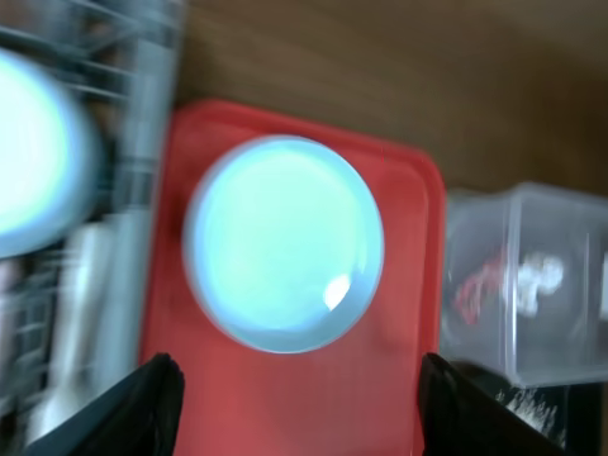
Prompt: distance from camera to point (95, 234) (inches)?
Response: Roughly 10.7 inches

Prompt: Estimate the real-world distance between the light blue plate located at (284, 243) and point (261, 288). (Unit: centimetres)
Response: Roughly 4.5 centimetres

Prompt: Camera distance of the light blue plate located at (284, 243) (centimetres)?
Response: Roughly 37.3 centimetres

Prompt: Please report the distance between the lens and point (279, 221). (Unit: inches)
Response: Roughly 14.6 inches

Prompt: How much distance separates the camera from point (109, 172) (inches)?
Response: Roughly 10.4 inches

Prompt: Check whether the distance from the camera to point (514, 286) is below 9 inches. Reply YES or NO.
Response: NO

